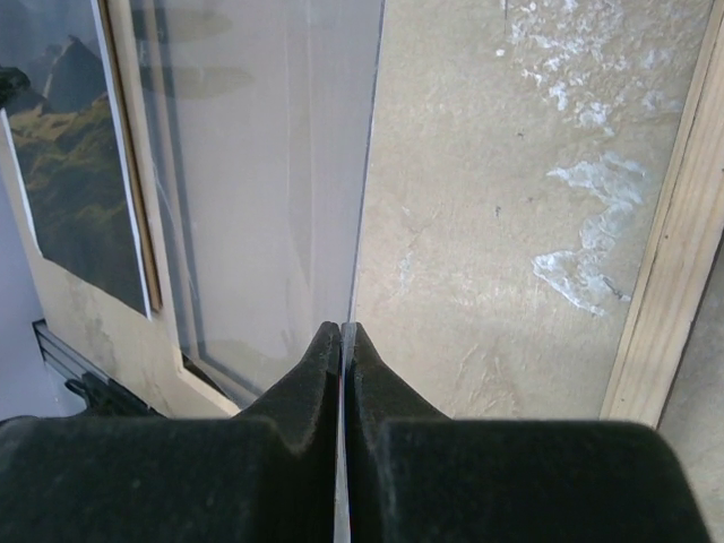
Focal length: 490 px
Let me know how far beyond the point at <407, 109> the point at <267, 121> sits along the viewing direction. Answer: around 0.061 meters
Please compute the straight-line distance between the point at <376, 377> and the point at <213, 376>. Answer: around 0.345 meters
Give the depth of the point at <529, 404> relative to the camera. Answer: around 0.221 meters
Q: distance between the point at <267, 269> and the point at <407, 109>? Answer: around 0.149 meters
